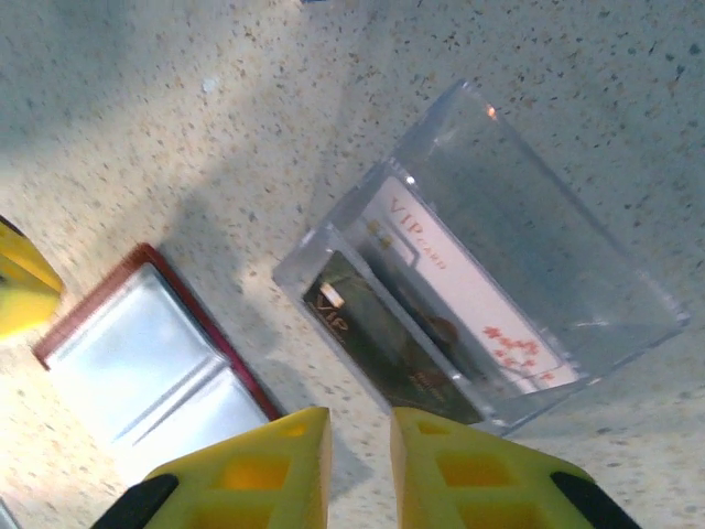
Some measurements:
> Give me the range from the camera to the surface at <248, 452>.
~0.070 m.
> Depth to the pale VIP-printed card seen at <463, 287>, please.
~0.155 m.
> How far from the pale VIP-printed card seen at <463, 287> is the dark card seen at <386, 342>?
~0.041 m.
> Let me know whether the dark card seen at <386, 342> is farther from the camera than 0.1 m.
Yes.
